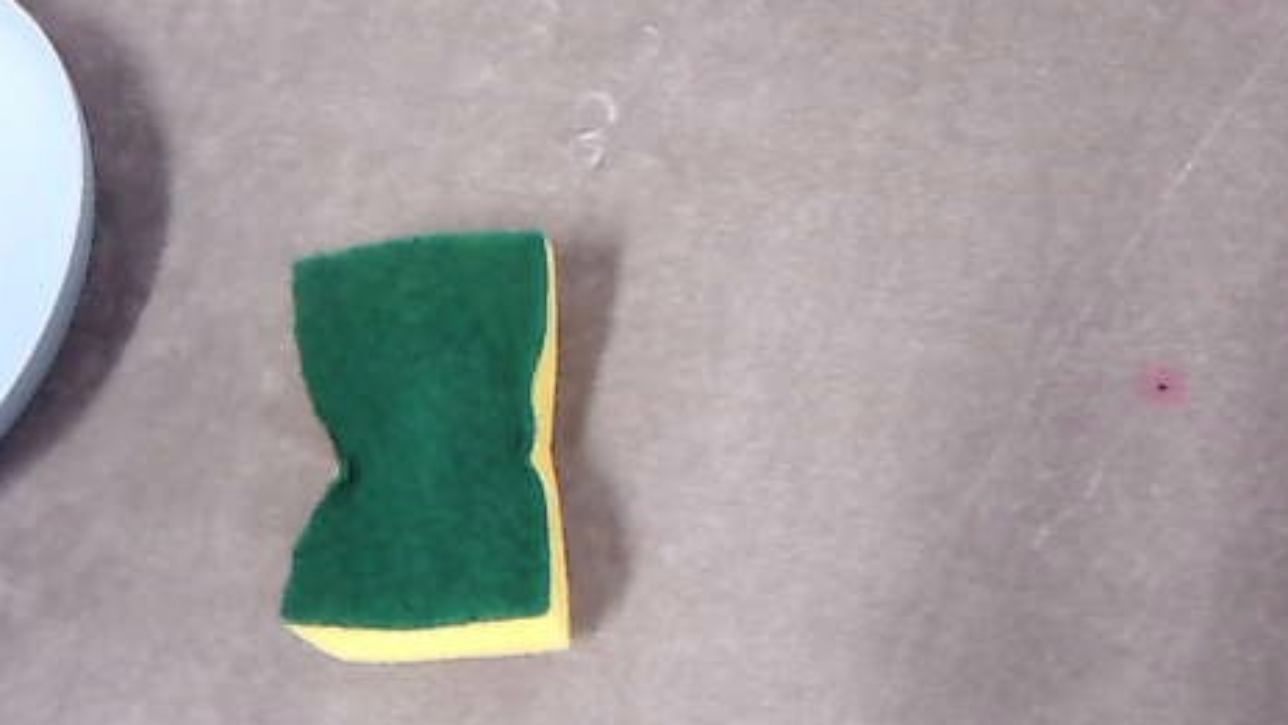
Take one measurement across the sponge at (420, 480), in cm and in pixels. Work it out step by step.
Actual size ~ 10.2 cm
Edge pixels: (410, 241), (428, 660)
Size in the image = sqrt((428 - 410)**2 + (660 - 241)**2) = 419 px
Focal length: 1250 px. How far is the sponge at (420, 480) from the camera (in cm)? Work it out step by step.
Depth = focal length * actual size / size in the image = 1250 * 10.2 / 419 = 30.4 cm
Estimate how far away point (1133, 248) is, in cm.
29.8
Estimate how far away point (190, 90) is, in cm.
38.4
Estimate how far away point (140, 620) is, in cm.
34.2
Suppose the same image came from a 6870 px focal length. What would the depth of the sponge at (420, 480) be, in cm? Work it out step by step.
Depth = focal length * actual size / size in the image = 6870 * 10.2 / 419 = 167.2 cm
